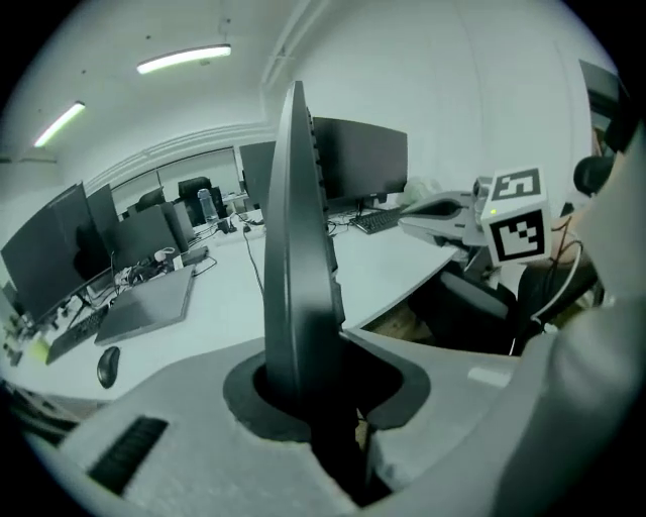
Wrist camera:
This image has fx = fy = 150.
Which one's further back, the surface at column 265, row 199 or the surface at column 253, row 121?
surface at column 253, row 121
Which one's further back, the surface at column 216, row 156 or the surface at column 236, row 289?
surface at column 216, row 156
Straight-line distance, the surface at column 253, row 121 to the surface at column 216, row 156, in centimeters? Number only.
101.2
camera to the surface at column 242, row 330 distance pls
Give it in centimeters. Number only.
25.8
